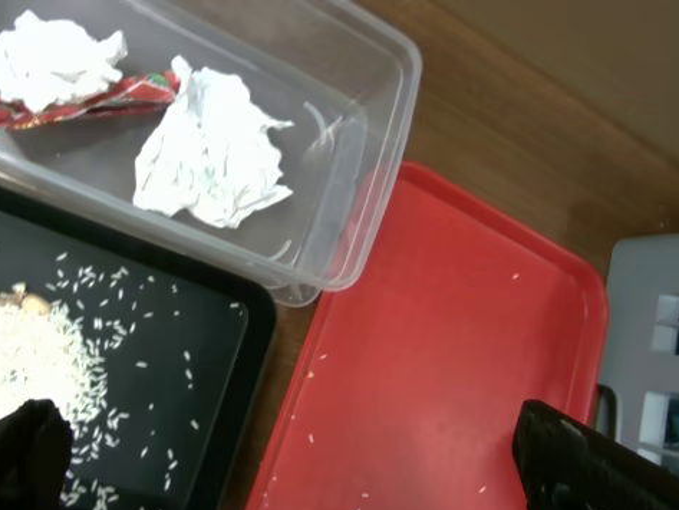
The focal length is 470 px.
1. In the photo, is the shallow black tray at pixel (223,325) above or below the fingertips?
The shallow black tray at pixel (223,325) appears above the fingertips in the photo.
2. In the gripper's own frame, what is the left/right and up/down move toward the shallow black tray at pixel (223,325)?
Shift 5 centimetres left and 13 centimetres down.
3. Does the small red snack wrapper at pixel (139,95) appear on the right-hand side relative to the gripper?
No.
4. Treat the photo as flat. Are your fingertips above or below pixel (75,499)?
In the photo, the fingertips are above pixel (75,499).
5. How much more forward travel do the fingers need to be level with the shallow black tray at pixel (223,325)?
Looks like 22 centimetres.
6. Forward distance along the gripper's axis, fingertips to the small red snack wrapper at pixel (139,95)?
27 centimetres in the pointing direction.
